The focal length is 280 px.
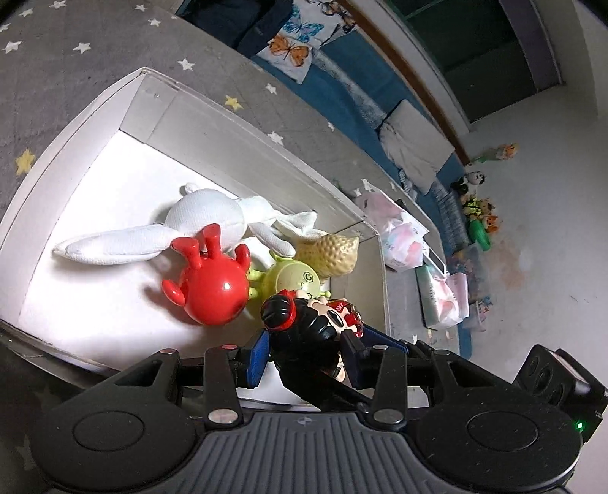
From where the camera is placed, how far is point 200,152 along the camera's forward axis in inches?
8.31

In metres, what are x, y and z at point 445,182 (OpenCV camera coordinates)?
(1.204, -0.735, 2.147)

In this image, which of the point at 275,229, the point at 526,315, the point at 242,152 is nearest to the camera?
the point at 242,152

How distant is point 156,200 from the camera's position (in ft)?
0.643

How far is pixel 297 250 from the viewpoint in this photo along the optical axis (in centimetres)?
25.7

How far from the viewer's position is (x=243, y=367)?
0.101 m

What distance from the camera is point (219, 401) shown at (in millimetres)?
68

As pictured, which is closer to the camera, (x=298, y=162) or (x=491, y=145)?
(x=298, y=162)

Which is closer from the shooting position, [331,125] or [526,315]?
[331,125]

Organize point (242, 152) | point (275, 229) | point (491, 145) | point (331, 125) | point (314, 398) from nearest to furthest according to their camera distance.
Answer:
1. point (314, 398)
2. point (242, 152)
3. point (275, 229)
4. point (331, 125)
5. point (491, 145)

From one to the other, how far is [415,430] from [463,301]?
526 millimetres

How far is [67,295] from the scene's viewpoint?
0.129 meters

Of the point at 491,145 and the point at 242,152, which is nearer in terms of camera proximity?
the point at 242,152

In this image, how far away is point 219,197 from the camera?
18.6 centimetres

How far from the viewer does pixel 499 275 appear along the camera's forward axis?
182.5cm

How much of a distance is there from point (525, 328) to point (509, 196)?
111.9cm

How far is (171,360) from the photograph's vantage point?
3.34 inches

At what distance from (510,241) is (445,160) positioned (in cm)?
83.1

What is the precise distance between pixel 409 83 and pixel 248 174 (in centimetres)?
214.1

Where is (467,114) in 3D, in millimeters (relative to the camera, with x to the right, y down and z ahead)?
(1690, -1610, 2281)

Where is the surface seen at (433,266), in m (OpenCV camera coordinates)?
(0.246, -0.002, 0.508)

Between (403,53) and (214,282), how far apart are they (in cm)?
245.3

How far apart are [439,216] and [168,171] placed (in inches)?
88.71
